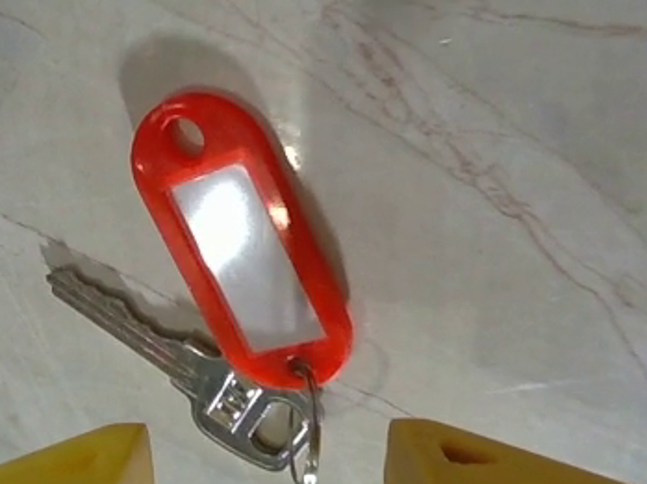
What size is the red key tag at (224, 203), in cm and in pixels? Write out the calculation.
True span ≈ 4.6 cm
Endpoints: (171, 97), (305, 366)
Span in the image = √((305 - 171)² + (366 - 97)²) = 301 px
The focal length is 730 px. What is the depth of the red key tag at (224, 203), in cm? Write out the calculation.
Distance = focal length · true span / span in the image = 730 · 4.6 / 301 = 11.2 cm
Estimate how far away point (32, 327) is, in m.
0.141
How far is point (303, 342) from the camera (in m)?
0.112
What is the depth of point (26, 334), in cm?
14.2
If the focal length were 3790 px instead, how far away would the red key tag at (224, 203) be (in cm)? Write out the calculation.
Distance = focal length · true span / span in the image = 3790 · 4.6 / 301 = 57.9 cm
